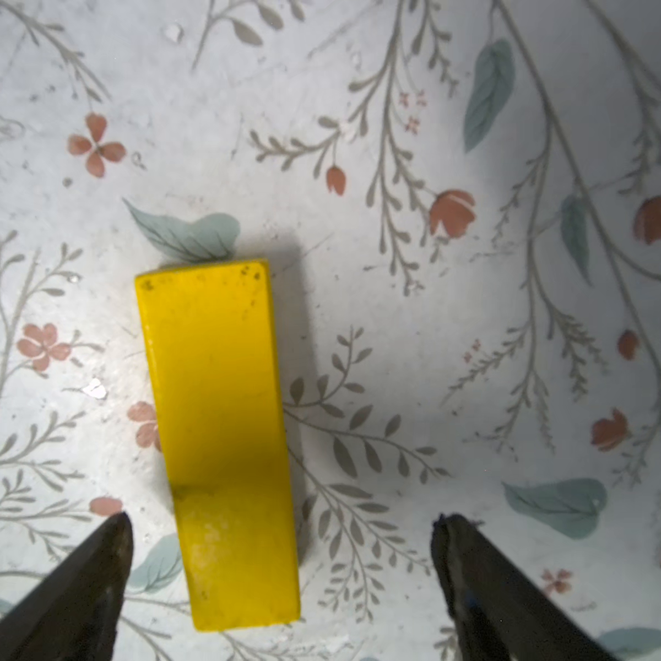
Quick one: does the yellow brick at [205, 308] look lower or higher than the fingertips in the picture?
In the picture, the yellow brick at [205, 308] appears higher than the fingertips.
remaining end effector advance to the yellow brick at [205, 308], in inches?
It's 0.4in.
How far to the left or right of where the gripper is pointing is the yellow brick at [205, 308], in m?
It's 0.020m left.
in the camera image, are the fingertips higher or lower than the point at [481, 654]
The fingertips are higher in the camera image.
